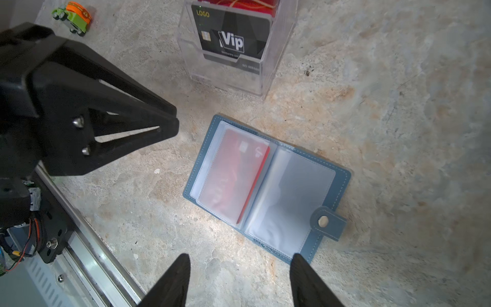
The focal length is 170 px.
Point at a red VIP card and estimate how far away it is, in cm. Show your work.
Position in the image: (241, 156)
Edges: (216, 214), (249, 135)
Span in the image = sqrt((249 - 216)^2 + (214 - 135)^2) = 86 px
Actual span: about 8.9 cm
Distance from the camera = focal length * actual span / span in the image = 170 * 8.9 / 86 = 17.6 cm
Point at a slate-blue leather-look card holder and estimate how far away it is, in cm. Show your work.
Position in the image: (273, 190)
Edges: (194, 164), (343, 227)
Span in the image = sqrt((343 - 194)^2 + (227 - 164)^2) = 162 px
Actual span: about 16.8 cm
Distance from the camera = focal length * actual span / span in the image = 170 * 16.8 / 162 = 17.6 cm
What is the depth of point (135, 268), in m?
0.233
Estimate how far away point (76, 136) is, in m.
0.109
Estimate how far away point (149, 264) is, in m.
0.227
